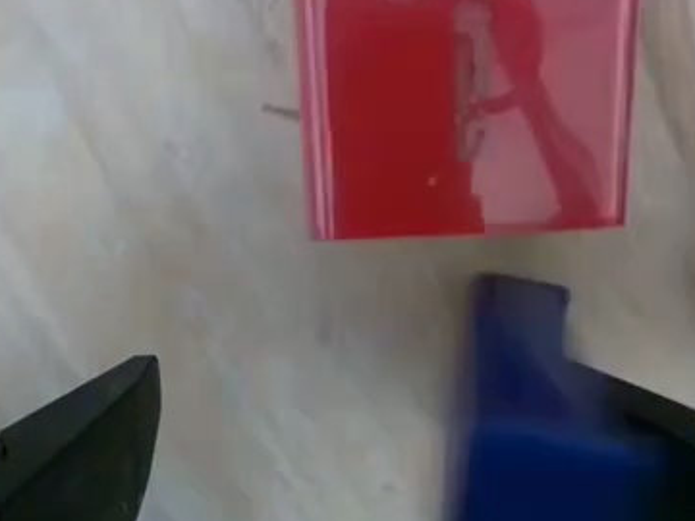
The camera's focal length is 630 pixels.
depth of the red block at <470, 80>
Somewhere near 3.4 inches.
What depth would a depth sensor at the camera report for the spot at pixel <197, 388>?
The depth is 5.0 inches.
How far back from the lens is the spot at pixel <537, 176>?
Maybe 3.6 inches.
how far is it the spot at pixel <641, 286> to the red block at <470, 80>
It's about 2.4 inches.
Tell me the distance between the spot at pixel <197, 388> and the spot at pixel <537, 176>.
Approximately 3.1 inches.
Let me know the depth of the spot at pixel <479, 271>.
Looks like 4.8 inches.
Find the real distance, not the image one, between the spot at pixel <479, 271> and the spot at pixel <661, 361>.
Looks like 1.6 inches.
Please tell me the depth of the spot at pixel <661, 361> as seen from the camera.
Approximately 5.0 inches.
